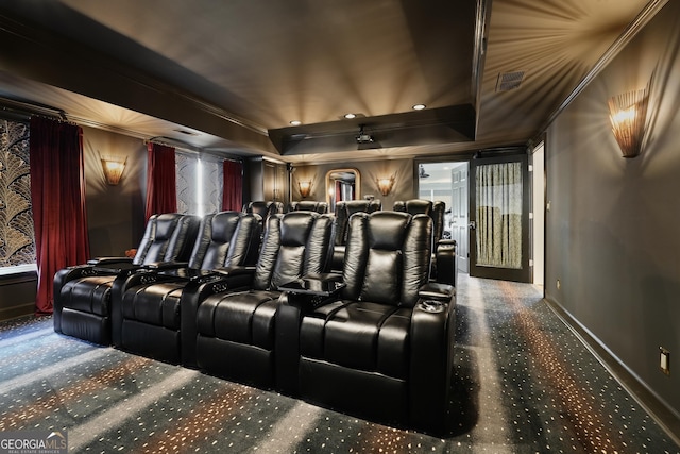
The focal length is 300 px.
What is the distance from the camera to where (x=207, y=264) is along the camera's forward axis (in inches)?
119

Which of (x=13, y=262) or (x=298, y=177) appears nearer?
(x=13, y=262)

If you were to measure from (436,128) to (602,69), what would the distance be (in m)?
2.87

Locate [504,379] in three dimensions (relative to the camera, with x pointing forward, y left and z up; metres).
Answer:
(2.13, -1.15, -1.07)

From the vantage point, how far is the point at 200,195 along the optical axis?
18.5 feet

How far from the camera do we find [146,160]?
4.57 meters

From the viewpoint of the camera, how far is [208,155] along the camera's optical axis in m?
5.64

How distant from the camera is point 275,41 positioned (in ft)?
9.01

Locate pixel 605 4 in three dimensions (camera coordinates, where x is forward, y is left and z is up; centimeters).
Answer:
(171, -150, 125)

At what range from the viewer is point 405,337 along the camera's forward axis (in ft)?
5.33

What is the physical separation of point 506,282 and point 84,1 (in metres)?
6.15

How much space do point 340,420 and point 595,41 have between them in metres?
2.99

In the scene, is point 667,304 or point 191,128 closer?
point 667,304

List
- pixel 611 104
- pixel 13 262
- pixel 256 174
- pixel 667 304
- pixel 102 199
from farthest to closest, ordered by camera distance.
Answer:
pixel 256 174, pixel 102 199, pixel 13 262, pixel 611 104, pixel 667 304

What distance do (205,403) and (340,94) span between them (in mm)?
3640

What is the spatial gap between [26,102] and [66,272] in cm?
192

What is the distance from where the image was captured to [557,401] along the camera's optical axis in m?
1.87

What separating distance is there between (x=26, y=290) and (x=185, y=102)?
291 cm

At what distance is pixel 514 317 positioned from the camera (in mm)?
3424

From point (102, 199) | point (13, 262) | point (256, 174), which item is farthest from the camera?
point (256, 174)

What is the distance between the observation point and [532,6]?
5.49 ft

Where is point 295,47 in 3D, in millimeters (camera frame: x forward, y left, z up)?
(2834, 411, 1676)

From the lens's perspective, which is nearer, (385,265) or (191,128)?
(385,265)
